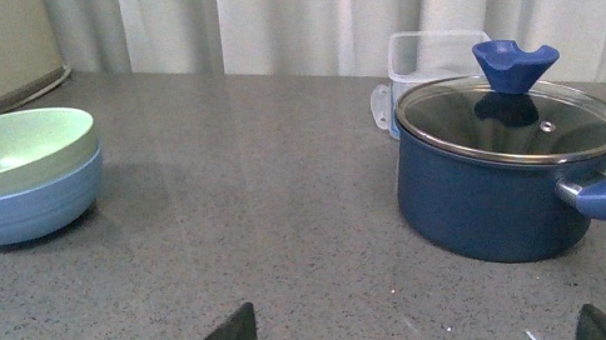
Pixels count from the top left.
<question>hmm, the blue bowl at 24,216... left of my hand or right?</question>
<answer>Left</answer>
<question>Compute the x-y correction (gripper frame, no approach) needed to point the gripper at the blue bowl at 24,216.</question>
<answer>Left 253 mm / down 115 mm</answer>
